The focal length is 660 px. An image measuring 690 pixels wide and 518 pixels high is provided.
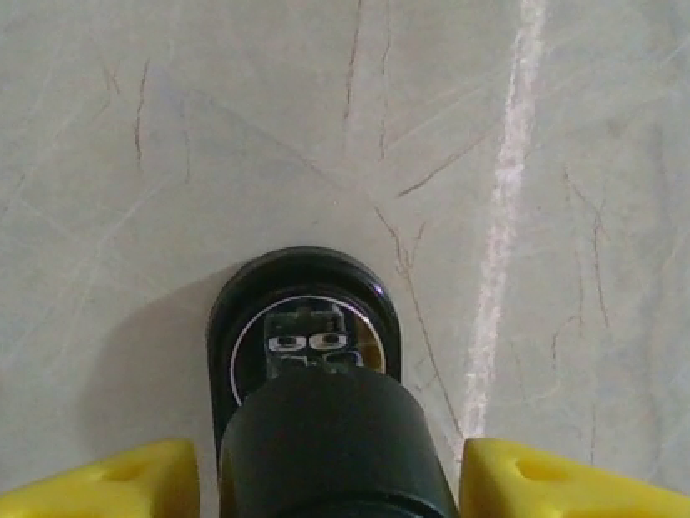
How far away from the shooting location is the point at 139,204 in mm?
120

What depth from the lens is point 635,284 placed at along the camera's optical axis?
0.138 metres

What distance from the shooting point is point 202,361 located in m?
0.128

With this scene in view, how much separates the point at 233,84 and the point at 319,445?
0.072m

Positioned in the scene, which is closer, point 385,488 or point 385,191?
point 385,488

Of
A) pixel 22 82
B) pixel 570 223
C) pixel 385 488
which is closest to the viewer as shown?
pixel 385 488

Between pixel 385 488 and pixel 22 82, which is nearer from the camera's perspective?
pixel 385 488

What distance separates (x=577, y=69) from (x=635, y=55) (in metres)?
0.012

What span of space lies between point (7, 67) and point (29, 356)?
5.3cm

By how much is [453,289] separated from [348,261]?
0.023 metres

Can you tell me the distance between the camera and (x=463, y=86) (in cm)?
12.4

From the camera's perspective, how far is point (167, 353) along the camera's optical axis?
0.126 m

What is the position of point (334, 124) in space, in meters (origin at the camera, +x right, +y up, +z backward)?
(-0.002, 0.025, -0.122)

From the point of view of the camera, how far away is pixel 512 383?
5.46 inches

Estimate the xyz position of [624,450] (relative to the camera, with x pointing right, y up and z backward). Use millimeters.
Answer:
(61, -42, -146)

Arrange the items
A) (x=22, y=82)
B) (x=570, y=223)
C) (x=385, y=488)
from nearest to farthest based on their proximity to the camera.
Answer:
(x=385, y=488) < (x=22, y=82) < (x=570, y=223)

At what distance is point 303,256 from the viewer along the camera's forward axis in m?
0.122

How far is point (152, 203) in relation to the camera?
12.0 cm

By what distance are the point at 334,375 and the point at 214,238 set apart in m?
0.052

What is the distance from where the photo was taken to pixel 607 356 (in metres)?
0.141

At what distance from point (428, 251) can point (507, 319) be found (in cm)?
2.2

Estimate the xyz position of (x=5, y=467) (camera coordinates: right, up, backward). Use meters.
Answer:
(-0.066, -0.040, -0.126)

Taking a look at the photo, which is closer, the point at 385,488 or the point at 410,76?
the point at 385,488
